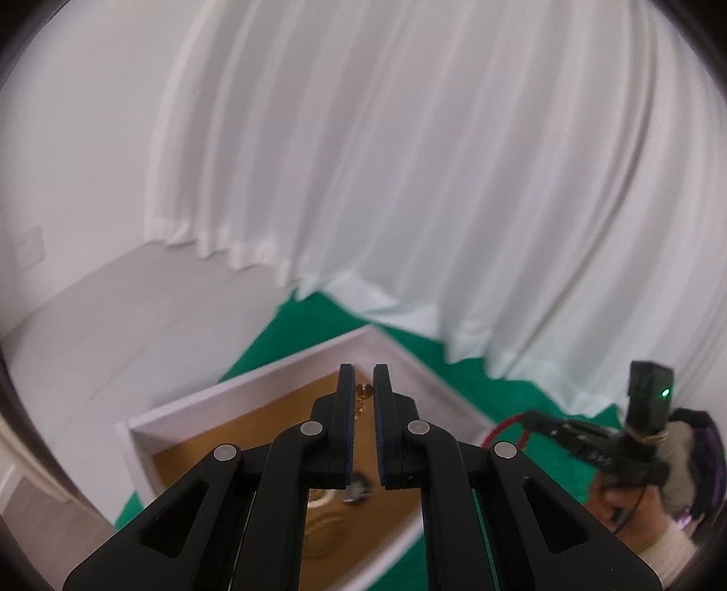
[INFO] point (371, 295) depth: 71.1 cm.
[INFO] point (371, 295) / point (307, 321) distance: 17.7 cm.
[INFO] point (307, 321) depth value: 64.9 cm.
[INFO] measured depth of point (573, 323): 60.1 cm.
